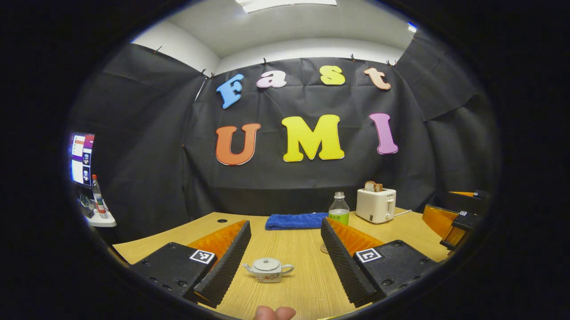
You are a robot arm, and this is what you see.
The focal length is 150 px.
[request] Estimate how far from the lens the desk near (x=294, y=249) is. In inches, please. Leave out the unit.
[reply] 14.2
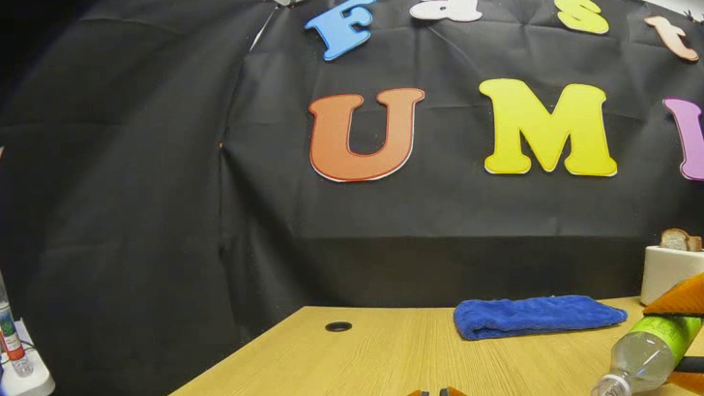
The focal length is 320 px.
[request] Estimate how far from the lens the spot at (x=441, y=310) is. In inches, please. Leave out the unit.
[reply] 23.5
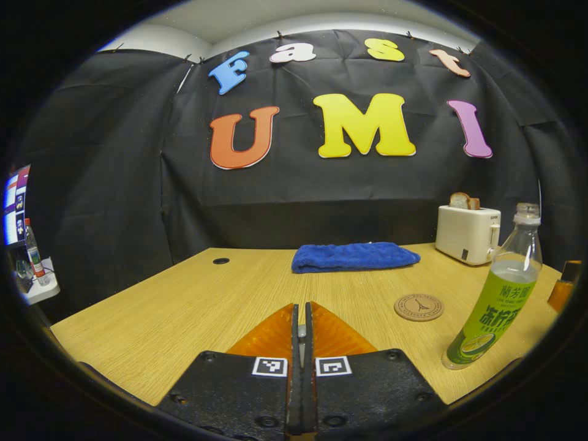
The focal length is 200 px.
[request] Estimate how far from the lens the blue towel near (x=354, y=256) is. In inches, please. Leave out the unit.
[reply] 18.0
